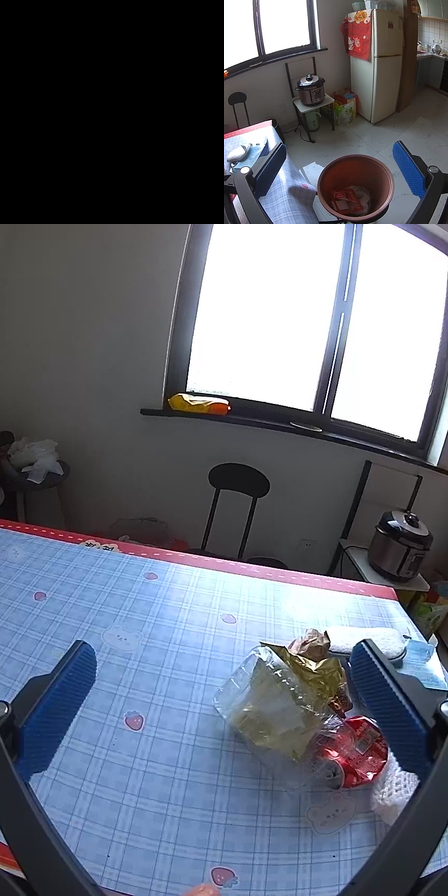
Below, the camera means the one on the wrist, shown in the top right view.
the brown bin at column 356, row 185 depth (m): 0.550
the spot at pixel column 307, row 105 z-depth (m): 1.346
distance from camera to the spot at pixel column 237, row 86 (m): 1.115
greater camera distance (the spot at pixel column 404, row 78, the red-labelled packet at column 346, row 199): spot at pixel column 404, row 78
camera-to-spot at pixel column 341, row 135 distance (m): 1.561
